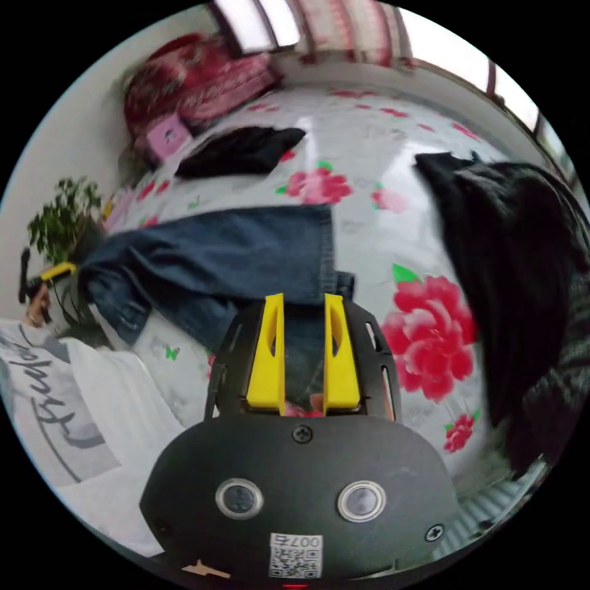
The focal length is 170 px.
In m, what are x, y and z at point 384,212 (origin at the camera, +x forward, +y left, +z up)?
(0.332, -0.201, 0.201)

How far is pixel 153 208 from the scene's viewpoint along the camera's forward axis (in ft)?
1.696

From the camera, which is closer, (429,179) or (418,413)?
(418,413)

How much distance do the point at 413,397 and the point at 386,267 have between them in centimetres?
24.2

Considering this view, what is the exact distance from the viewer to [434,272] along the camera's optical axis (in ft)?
0.913

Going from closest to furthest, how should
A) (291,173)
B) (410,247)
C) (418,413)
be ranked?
(418,413), (410,247), (291,173)

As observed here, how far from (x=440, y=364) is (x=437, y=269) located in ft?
0.610

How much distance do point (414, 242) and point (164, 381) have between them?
2.077ft

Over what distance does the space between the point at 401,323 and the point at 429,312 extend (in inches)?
2.58

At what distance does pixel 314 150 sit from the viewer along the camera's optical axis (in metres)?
0.434

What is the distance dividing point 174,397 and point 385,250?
1.796ft

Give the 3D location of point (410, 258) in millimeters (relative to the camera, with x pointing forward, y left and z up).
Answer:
(294, -228, 85)

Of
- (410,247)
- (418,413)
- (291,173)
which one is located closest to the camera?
(418,413)

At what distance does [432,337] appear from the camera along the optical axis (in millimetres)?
249

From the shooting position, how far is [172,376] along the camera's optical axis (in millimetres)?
302

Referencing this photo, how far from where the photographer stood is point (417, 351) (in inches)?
9.77

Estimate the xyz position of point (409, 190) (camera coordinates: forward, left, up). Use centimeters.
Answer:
(34.0, -29.9, 28.9)

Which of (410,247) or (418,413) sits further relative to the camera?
(410,247)

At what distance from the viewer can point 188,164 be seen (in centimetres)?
46.1

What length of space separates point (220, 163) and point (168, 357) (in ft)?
1.982

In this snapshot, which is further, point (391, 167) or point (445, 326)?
point (391, 167)

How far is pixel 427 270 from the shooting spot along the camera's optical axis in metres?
0.282

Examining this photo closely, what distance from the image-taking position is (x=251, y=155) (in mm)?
409
